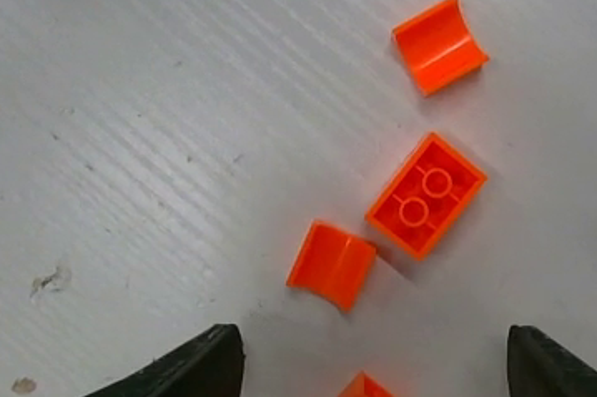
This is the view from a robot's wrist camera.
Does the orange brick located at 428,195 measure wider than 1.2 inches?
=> no
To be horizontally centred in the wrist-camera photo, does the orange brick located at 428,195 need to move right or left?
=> left
